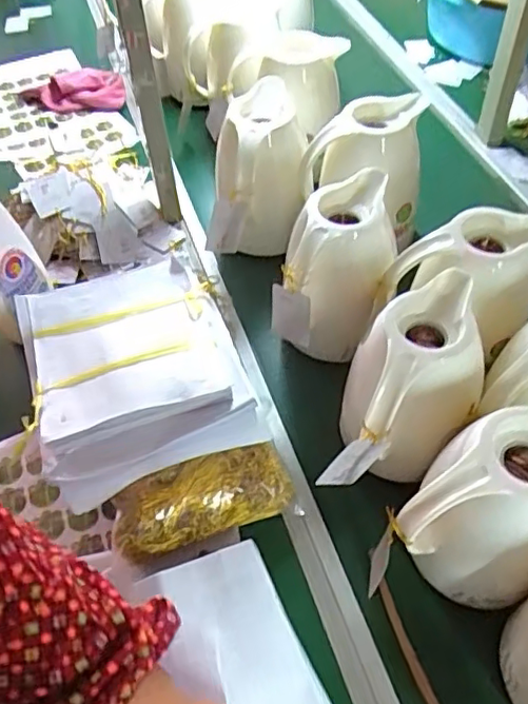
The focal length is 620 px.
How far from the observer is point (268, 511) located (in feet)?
2.232

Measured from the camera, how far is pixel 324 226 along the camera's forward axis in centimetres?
70.6

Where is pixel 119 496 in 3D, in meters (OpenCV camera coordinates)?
(-0.152, 0.153, 0.652)

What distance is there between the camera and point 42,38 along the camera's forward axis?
1168mm

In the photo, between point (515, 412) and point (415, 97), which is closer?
point (515, 412)

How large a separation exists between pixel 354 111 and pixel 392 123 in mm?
54

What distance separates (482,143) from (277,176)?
47.0 cm

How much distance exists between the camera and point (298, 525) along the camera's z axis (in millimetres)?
687

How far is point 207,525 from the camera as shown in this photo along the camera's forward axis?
654 millimetres

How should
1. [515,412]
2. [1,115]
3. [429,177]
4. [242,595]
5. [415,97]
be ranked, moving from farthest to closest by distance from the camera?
[1,115], [429,177], [415,97], [242,595], [515,412]

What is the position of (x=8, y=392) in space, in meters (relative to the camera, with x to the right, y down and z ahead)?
(-0.360, 0.058, 0.886)

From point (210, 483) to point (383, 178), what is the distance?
1.366 ft

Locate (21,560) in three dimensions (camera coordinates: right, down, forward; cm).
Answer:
(-14.5, 12.5, 37.1)

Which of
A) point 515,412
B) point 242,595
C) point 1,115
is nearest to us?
point 515,412

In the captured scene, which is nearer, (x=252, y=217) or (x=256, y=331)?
(x=252, y=217)

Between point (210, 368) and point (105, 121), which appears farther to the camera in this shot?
point (105, 121)

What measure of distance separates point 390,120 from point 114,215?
0.419 metres

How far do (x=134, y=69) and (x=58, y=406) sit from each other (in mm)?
413

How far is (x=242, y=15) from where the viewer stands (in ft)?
3.636

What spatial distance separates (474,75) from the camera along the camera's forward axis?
4.176 ft

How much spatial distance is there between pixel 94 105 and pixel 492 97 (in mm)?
695

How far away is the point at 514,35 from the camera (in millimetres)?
1001

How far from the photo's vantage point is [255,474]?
0.667 metres
